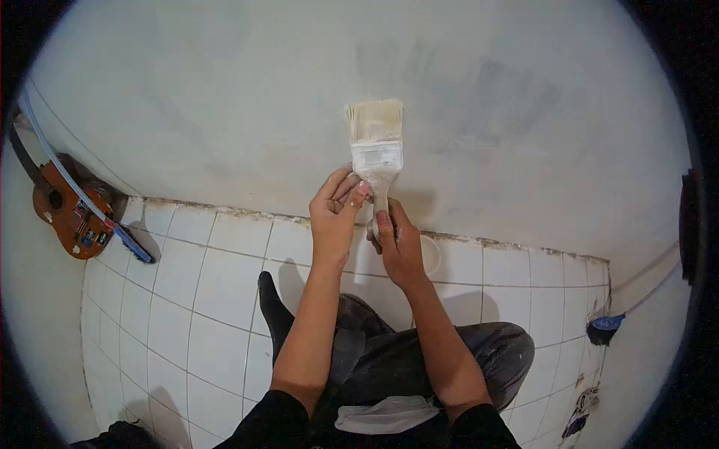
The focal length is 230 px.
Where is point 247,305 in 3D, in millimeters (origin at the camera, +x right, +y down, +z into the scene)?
(-262, 207, 544)

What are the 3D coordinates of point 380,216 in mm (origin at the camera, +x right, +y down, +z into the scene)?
(46, -15, 318)

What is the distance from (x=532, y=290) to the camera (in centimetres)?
53.1

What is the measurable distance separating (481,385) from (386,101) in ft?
1.43

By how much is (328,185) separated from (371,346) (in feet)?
0.90

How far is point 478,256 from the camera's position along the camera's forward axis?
568mm

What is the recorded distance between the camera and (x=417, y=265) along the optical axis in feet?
1.04

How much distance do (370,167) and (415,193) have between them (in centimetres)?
18.4

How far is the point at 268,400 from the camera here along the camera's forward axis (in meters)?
0.26

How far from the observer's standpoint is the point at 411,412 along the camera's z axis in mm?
300

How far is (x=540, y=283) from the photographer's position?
543 mm

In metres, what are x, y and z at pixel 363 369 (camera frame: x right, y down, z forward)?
(0.028, 0.241, 0.334)

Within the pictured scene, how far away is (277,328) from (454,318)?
1.413 ft

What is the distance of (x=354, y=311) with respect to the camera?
0.42 metres

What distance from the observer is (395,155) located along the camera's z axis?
26.7 cm

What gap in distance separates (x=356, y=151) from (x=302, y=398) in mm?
356

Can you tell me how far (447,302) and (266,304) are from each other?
0.43 metres

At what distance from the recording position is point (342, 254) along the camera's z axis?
1.023 feet
